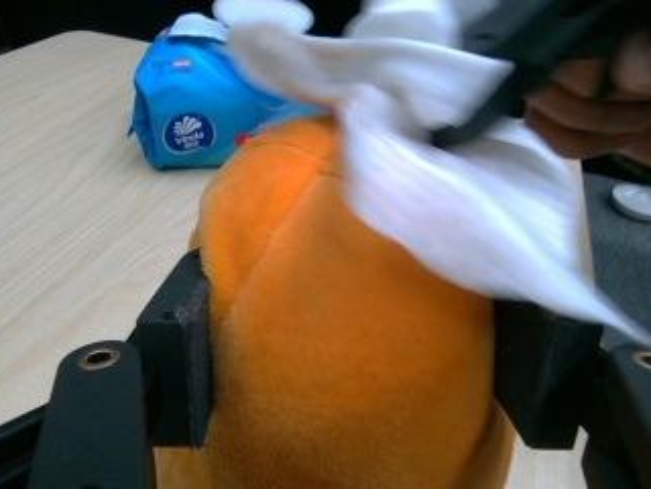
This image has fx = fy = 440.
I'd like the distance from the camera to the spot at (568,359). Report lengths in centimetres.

approximately 7.2 centimetres

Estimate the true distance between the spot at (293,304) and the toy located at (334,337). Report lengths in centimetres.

approximately 0.9 centimetres

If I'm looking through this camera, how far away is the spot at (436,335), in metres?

approximately 0.080 metres

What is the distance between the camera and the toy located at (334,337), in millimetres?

approximately 79 millimetres

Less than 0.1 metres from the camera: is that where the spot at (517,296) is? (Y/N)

Y

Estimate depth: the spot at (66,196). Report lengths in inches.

approximately 11.7 inches

